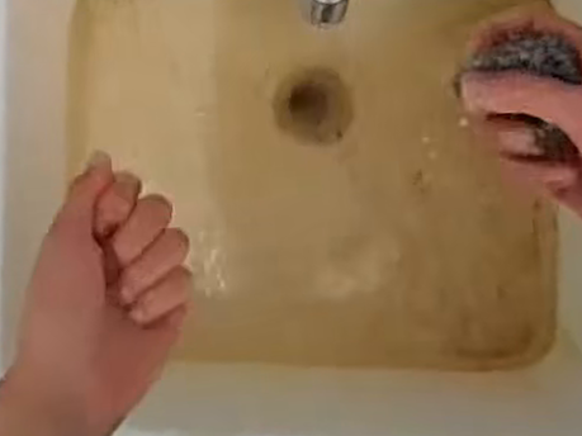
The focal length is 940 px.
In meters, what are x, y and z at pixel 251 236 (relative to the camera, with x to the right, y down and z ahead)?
(-0.037, 0.017, 0.876)

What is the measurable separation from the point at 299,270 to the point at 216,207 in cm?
9.8

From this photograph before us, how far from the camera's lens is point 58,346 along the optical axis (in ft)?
1.538

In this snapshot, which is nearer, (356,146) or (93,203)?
(93,203)

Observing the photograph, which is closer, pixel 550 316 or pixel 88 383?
pixel 88 383

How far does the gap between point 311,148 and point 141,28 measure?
19.2 centimetres

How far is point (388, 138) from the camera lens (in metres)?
0.871

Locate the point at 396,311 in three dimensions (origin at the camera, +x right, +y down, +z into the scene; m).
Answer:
(0.095, 0.084, 0.888)

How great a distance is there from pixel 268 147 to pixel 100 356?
0.419 meters

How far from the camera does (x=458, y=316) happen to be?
0.880m

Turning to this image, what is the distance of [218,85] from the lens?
0.850 m

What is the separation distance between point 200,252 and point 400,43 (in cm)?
26.2

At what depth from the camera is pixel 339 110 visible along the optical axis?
2.849 ft

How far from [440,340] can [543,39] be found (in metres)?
0.454

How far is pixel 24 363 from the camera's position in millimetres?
462

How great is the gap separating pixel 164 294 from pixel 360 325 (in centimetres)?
40.6

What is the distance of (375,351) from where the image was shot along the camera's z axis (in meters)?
0.891

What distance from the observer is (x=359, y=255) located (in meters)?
0.886

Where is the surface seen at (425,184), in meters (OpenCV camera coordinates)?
(0.121, -0.032, 0.873)

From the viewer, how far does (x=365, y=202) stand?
88.1 centimetres

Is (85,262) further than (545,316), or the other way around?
(545,316)
